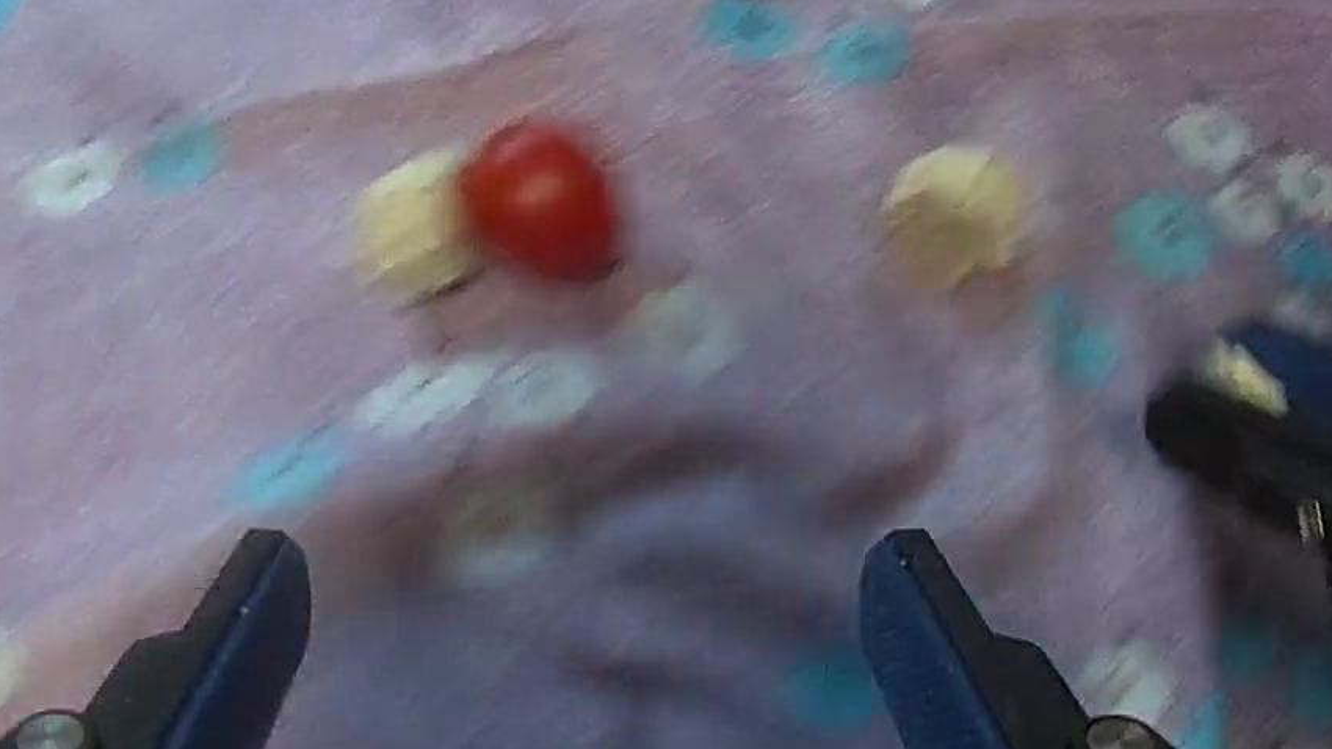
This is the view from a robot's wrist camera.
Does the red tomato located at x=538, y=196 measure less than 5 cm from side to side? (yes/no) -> Yes
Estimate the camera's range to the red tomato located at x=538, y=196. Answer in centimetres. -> 17.3
